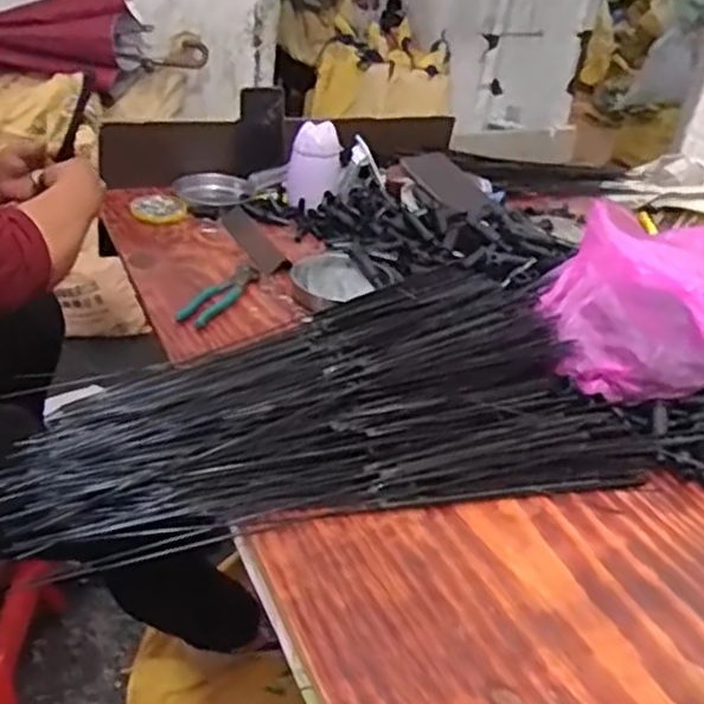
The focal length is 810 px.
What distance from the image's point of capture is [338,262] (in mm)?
1078

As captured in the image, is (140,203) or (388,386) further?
(140,203)

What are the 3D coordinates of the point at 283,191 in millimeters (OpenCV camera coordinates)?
(-105, -246, 1239)

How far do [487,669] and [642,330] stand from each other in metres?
0.399

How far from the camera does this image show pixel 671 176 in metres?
2.197

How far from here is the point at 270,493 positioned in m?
0.687

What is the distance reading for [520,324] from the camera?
35.11 inches

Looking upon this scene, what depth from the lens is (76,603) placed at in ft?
4.746

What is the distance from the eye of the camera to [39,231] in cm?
76.3

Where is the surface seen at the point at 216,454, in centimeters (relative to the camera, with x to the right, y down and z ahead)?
(-11.9, 9.0, 70.3)

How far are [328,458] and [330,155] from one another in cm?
63.1

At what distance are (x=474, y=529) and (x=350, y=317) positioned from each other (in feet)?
1.041

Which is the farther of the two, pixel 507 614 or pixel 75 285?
pixel 75 285

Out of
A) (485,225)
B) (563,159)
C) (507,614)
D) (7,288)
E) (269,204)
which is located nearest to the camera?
(507,614)

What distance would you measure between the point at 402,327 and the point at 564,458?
0.696ft

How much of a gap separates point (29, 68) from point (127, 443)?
1759 mm

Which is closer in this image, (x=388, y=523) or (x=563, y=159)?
(x=388, y=523)

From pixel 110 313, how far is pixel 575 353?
5.416 ft

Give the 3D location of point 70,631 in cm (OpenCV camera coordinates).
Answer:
(-50.3, 50.0, 141.1)

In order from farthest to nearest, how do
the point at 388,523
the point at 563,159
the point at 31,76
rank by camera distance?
the point at 31,76, the point at 563,159, the point at 388,523

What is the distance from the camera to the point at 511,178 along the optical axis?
152.3cm

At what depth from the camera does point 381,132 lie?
1375 mm

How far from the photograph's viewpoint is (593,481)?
0.774 metres
